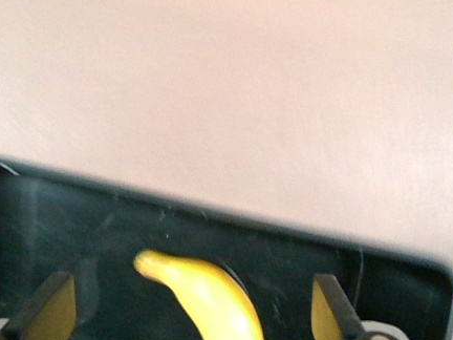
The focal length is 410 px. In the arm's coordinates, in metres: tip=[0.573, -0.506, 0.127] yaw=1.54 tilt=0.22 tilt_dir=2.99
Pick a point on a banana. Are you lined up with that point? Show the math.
Banana: at (219, 307)
Going straight down, the gripper lands at: (201, 257)
Gap right in the picture: about 0.011 m
Gap up in the picture: about -0.027 m
Picture right, in the arm's axes = (cos(yaw), sin(yaw)) = (cos(1.54), sin(1.54)) = (0.031, 1.000)
Picture up, in the arm's axes = (-sin(yaw), cos(yaw)) = (-1.000, 0.031)
Move = gap right * picture right + gap up * picture up = 0.011 * (0.031, 1.000) + (-0.027) * (-1.000, 0.031) = (0.027, 0.010) m
New position = tip + move = (0.573, -0.506) + (0.027, 0.010) = (0.600, -0.496) m
Distance to move = sqrt(0.027^2 + 0.010^2) = 0.029 m
Lined up (within 0.02 m)? 0.029 >= 0.02, so no
